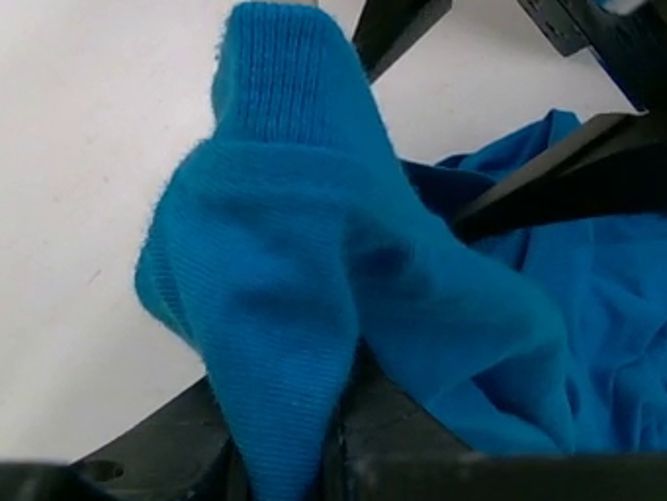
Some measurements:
Which has the larger distance to the camera, the t-shirt near column 300, row 255 or the spot at column 523, row 32? Tell me briefly. -> The spot at column 523, row 32, I'd say.
Say the depth of the spot at column 114, row 486. Tell me briefly. -> Roughly 70 millimetres.
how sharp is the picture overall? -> a bit soft and blurry
How far is the t-shirt near column 300, row 255 from the lifted cloth near column 284, row 194? Tell me briefly. -> It comes to 7 millimetres.
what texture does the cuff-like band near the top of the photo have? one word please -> ribbed
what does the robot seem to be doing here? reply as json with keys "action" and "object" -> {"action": "gripping", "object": "blue fabric"}
